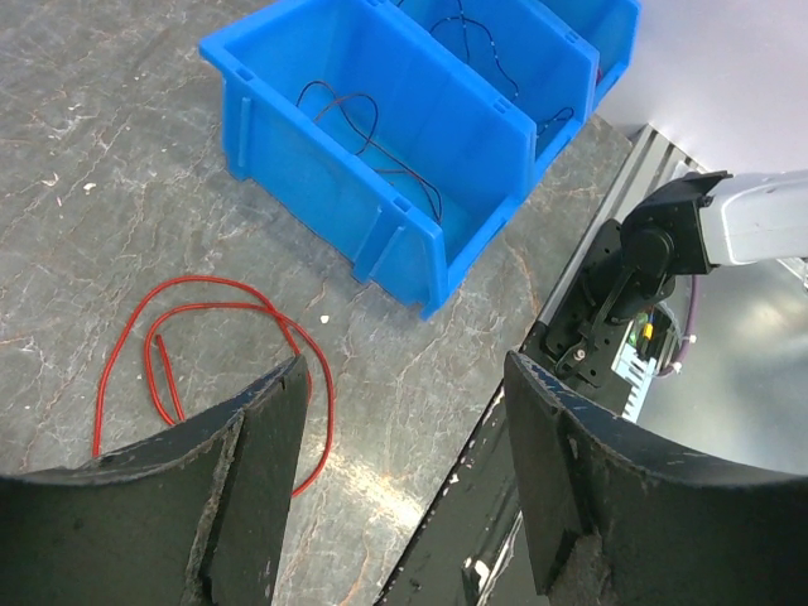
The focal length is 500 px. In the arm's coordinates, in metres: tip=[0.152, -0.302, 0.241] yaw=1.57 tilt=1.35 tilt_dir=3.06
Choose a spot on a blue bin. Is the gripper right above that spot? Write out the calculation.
Blue bin: pixel (450, 129)
Going straight down, the gripper lands at: (299, 475)
Error right in the image ≈ 0.093 m
Error up in the image ≈ 0.282 m
Image right, in the arm's axes = (cos(yaw), sin(yaw)) = (cos(1.57), sin(1.57)) = (0.001, 1.000)
Image up, in the arm's axes = (-sin(yaw), cos(yaw)) = (-1.000, 0.001)
Move = error right · image right + error up · image up = 0.093 · (0.001, 1.000) + 0.282 · (-1.000, 0.001) = (-0.282, 0.093) m
New position = tip + move = (0.152, -0.302) + (-0.282, 0.093) = (-0.130, -0.209) m
Length of the move = √((-0.282)² + 0.093²) = 0.297 m
Lined up (within 0.02 m)? 0.297 ≥ 0.02, so no
